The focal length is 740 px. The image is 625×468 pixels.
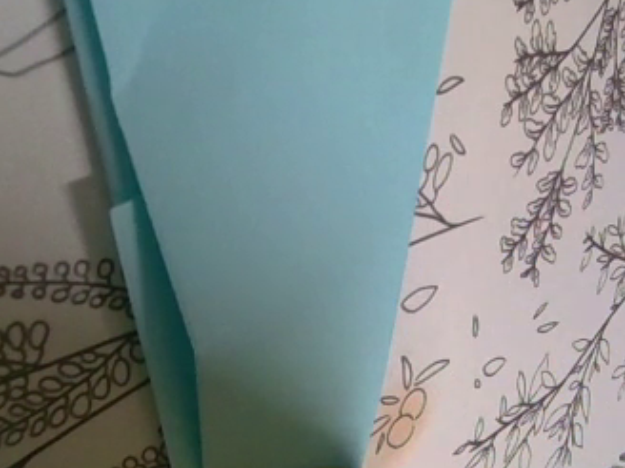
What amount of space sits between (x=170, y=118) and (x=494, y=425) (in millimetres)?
76

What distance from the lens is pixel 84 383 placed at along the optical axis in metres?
0.068

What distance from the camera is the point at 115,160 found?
65mm

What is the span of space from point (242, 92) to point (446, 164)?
0.034m

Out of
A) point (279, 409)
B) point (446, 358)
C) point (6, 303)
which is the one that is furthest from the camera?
point (446, 358)

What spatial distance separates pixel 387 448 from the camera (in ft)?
0.326

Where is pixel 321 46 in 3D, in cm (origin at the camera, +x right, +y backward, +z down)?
(0.1, -7.4, -1.9)

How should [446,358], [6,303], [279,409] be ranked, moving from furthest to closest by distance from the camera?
[446,358], [279,409], [6,303]

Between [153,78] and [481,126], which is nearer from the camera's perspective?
[153,78]

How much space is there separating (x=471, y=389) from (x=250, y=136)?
0.058m

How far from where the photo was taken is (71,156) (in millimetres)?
62

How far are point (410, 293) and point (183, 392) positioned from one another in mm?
34

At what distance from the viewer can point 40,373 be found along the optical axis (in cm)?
6.5

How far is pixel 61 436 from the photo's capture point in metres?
0.067

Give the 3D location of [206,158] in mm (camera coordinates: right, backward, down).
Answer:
(-10, -69, -7)

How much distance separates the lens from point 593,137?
0.379 ft

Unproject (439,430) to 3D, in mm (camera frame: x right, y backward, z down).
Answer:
(18, -106, 28)

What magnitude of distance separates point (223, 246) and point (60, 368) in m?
0.018

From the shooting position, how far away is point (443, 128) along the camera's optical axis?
0.301ft

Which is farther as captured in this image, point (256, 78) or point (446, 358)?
point (446, 358)

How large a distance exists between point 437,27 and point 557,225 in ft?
0.147

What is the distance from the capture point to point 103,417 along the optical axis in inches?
2.76
